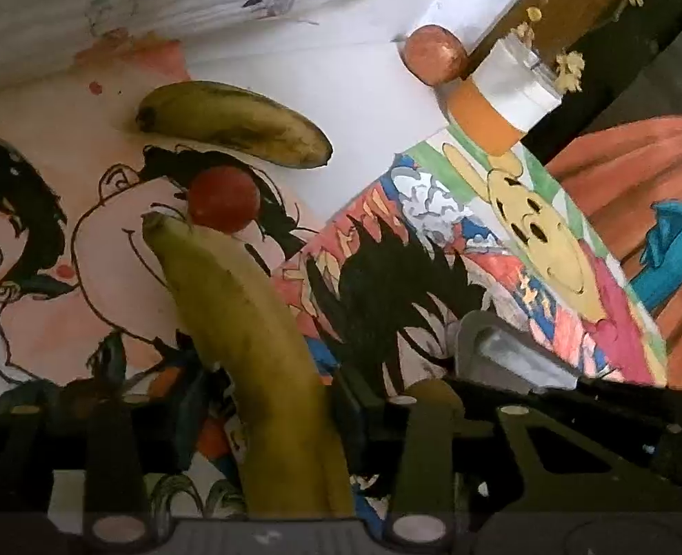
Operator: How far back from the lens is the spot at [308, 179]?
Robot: ~277 millimetres
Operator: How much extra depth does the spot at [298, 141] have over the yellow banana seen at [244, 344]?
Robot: ~116 millimetres
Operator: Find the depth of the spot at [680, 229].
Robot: ~675 millimetres
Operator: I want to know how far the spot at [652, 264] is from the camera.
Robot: ~720 millimetres
